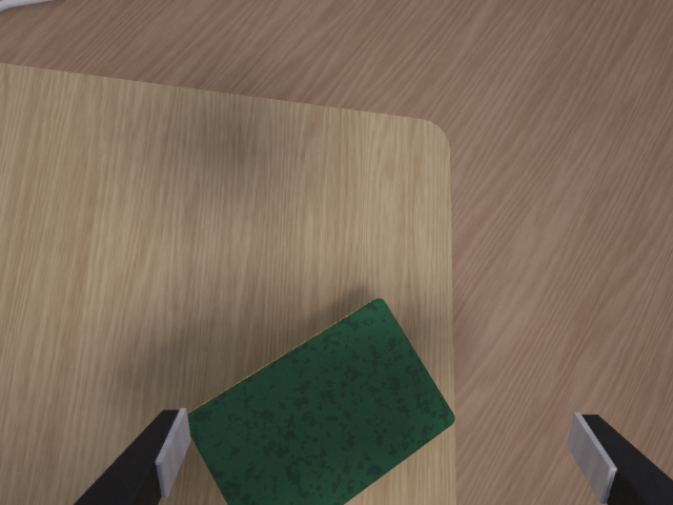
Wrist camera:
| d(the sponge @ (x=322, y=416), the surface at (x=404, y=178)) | 0.139 metres |
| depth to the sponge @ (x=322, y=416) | 0.200 metres |
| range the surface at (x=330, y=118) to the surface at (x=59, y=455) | 0.213 metres |
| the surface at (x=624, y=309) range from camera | 0.279 metres |
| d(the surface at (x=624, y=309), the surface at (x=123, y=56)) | 0.319 metres |
